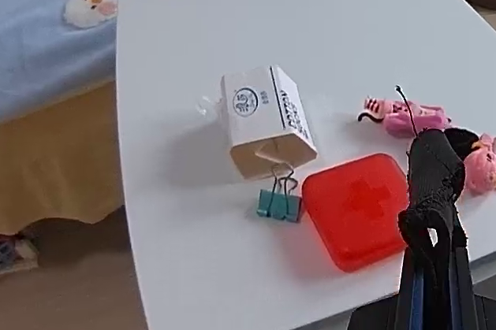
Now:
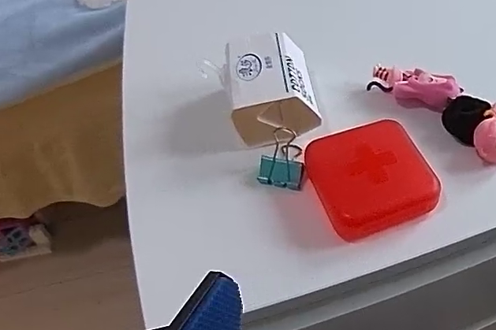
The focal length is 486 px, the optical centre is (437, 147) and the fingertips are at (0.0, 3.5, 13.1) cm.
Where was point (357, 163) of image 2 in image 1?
[354, 198]
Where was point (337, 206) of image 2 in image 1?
[335, 240]
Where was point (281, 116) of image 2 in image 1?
[278, 151]
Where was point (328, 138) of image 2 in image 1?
[324, 172]
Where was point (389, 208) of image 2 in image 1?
[385, 241]
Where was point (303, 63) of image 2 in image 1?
[297, 96]
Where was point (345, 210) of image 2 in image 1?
[344, 244]
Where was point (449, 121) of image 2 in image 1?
[438, 152]
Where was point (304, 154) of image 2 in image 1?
[301, 188]
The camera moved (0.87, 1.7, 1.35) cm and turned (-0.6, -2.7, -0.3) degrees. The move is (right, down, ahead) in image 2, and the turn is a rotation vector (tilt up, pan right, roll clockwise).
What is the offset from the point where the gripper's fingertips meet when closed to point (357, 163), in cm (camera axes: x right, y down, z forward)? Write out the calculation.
Same point in image 1: (354, 198)
Lens distortion: small
With the camera's turn undone = (354, 198) rotated by (0.6, 2.7, 0.3) degrees = (377, 192)
Shift in y = 192 - 163 = 29 px
Pixels from centre = 192 - 147 = 45 px
Depth = (focal length * move down - pixels from centre * move ahead) / shift = (486 * 1.7 - 45 * 1.35) / 29 = (826.2 - 60.75) / 29 = 765.45 / 29 = 26.4 cm
Right of the camera = (x - centre x) * depth / focal length = (357 - 437) * 26.4 / 486 = -4.3 cm
Down from the camera = (y - centre y) * depth / focal length = (163 - 147) * 26.4 / 486 = 0.9 cm
From the fingertips = (right, down, depth) - fingertips = (-4.3, 0.9, 26.4) - (0.0, 3.5, 13.1) = (-4.3, -2.6, 13.3) cm
Between the fingers? no
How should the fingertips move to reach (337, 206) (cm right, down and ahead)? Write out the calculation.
Same point in image 1: (335, 240)
Lens distortion: too large to triangulate
Depth: about 24.2 cm
Right of the camera = (x - centre x) * depth / focal length = (337 - 437) * 24.2 / 486 = -5.0 cm
Down from the camera = (y - centre y) * depth / focal length = (206 - 147) * 24.2 / 486 = 2.9 cm
From the fingertips = (right, down, depth) - fingertips = (-5.0, 2.9, 24.2) - (0.0, 3.5, 13.1) = (-5.0, -0.6, 11.1) cm
Between the fingers? no
